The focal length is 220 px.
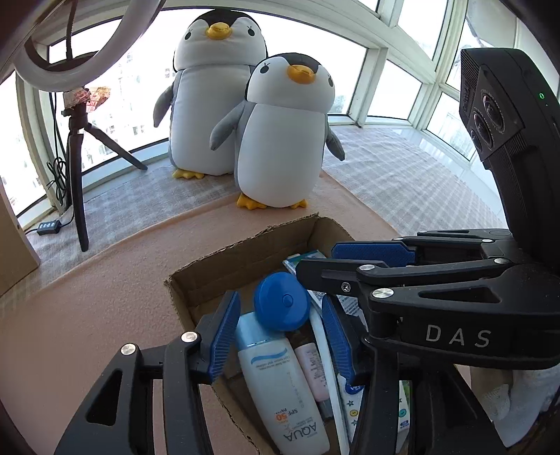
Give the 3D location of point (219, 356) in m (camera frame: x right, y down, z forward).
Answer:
(-0.025, 0.047, 0.074)

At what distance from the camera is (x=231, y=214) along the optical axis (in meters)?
0.289

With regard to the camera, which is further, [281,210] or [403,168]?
[403,168]

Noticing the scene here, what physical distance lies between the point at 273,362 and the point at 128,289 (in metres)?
0.176

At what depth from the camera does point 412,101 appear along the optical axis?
915mm

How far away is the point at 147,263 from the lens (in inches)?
8.59

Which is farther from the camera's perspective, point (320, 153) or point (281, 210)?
point (281, 210)

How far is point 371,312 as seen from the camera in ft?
0.210

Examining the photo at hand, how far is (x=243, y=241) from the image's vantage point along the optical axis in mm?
182

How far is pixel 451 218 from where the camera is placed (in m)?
0.410

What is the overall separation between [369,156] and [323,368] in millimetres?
519

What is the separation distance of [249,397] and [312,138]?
27.5 cm

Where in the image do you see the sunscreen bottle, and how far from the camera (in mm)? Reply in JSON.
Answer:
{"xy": [277, 382], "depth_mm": 137}

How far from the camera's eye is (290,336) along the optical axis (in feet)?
0.624

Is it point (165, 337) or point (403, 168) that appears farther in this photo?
point (403, 168)

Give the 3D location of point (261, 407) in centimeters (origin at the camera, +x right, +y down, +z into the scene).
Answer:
(-1.5, 12.8, 12.6)

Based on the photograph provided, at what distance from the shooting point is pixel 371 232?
31.1cm

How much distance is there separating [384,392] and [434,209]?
0.508 meters
